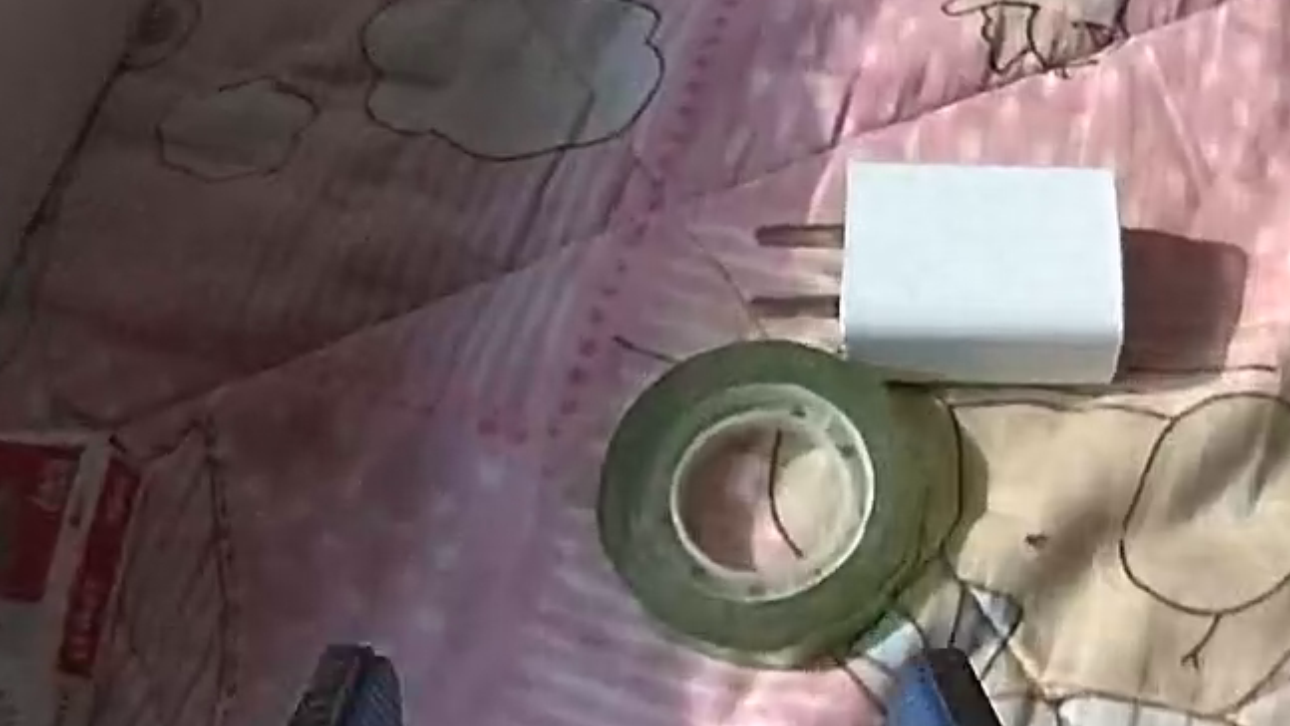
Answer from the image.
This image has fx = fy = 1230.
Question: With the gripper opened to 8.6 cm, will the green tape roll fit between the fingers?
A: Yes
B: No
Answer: A

